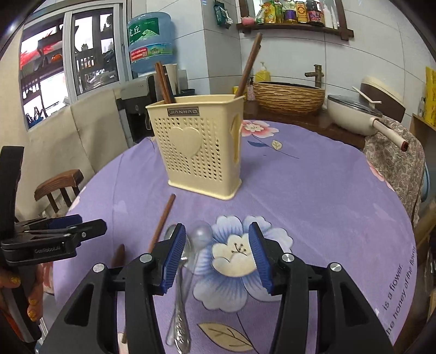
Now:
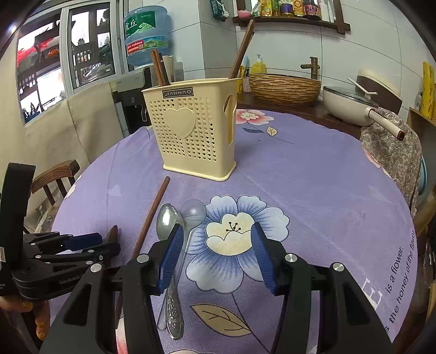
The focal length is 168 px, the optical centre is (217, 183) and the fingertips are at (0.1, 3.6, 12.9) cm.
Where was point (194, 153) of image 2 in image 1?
[200, 172]
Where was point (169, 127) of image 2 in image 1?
[174, 145]
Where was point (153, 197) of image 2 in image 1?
[159, 215]
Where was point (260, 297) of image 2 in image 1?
[263, 316]
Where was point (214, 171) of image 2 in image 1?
[219, 190]
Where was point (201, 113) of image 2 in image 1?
[207, 133]
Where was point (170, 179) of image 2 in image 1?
[176, 196]
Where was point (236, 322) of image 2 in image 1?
[240, 339]
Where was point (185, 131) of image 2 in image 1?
[191, 150]
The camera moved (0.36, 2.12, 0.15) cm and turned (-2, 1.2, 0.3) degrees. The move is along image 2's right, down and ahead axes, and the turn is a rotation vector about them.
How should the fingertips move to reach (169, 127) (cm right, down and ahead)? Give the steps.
Match in image 1: (174, 145)
Lens distortion: too large to triangulate
Depth ≈ 24.6 cm
Right of the camera ≈ -7.7 cm
Down from the camera ≈ -8.8 cm
Offset = (right, down, depth) - fingertips = (-7.7, -8.8, 24.6) - (0.1, 3.6, 12.9) = (-7.8, -12.4, 11.7) cm
Would the fingertips close on that exact spot? no
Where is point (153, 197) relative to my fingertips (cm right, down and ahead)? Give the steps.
Match in image 1: (159, 215)
Lens distortion: too large to triangulate
Depth ≈ 25.2 cm
Right of the camera ≈ -10.3 cm
Down from the camera ≈ 2.2 cm
Offset = (right, down, depth) - fingertips = (-10.3, 2.2, 25.2) - (0.1, 3.6, 12.9) = (-10.4, -1.4, 12.3) cm
Would the fingertips close on that exact spot? no
